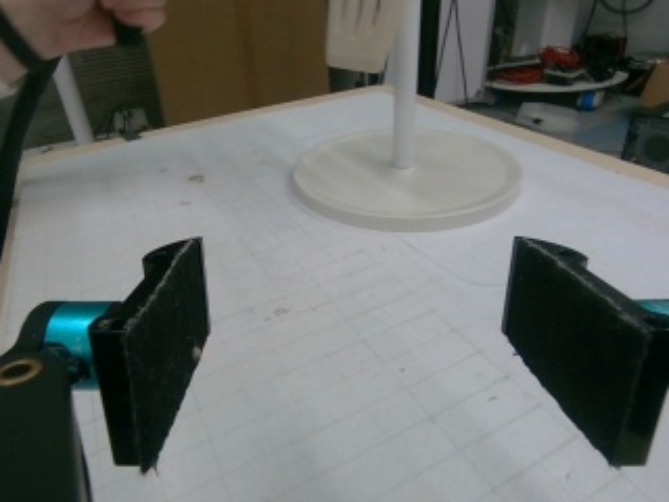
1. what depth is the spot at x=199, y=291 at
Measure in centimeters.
Approximately 10.0 centimeters
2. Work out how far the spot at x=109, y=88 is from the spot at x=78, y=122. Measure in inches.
Approximately 14.5 inches
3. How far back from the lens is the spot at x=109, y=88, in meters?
Approximately 2.438 meters
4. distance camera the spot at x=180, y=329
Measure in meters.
Approximately 0.086 meters
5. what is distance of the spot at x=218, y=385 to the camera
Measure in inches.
Approximately 9.1 inches
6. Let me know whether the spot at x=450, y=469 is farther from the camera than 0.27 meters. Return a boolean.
False
